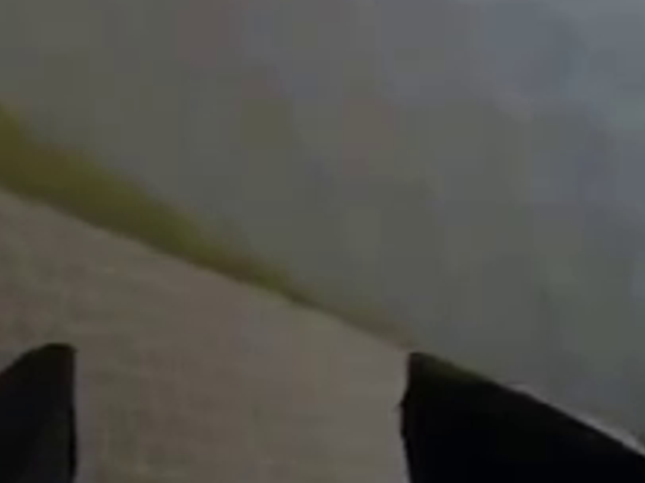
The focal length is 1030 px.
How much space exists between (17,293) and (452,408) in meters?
0.056

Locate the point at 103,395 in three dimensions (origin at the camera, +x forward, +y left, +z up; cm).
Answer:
(12.7, 2.8, -1.9)

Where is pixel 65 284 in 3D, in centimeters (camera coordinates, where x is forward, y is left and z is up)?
(12.6, 3.2, -0.5)

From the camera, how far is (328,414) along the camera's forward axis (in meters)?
0.147

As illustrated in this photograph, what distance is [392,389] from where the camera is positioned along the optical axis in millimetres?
154

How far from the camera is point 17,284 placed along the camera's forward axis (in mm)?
122

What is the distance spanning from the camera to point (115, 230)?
131 mm

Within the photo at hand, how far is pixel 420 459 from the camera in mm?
103

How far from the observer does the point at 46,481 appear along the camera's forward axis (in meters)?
0.082

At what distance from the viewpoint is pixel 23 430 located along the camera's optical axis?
0.081 meters

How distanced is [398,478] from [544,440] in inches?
2.74

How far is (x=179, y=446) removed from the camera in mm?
132

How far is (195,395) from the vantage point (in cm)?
13.5

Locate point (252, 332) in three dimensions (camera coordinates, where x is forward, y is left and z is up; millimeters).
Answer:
(141, 10, -12)
